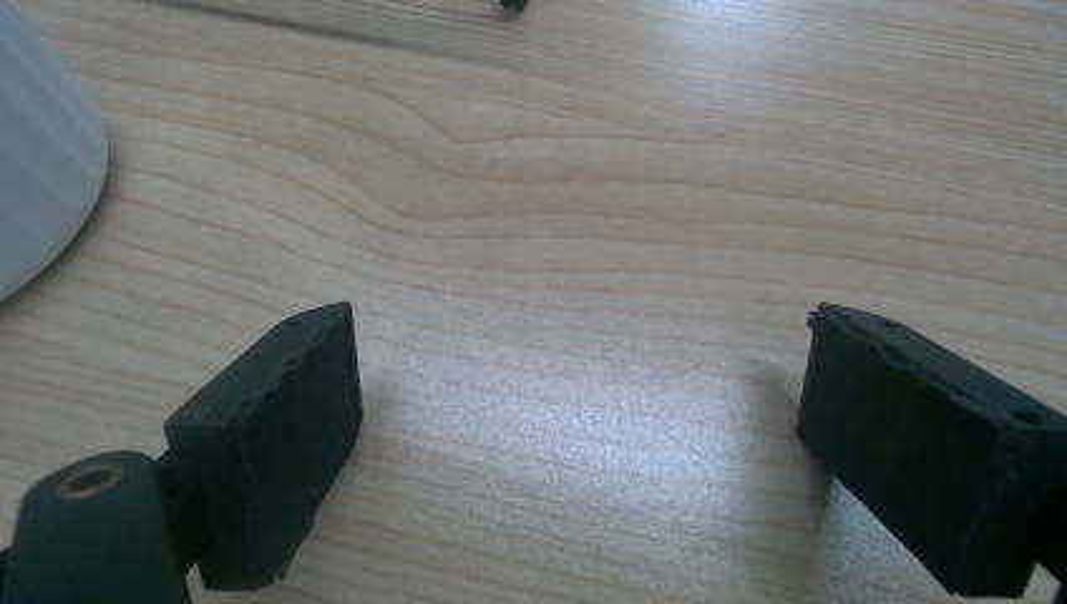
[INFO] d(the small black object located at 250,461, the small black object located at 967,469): 0.090 metres
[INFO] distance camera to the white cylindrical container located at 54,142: 0.113 metres
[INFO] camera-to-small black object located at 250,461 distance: 0.068 metres
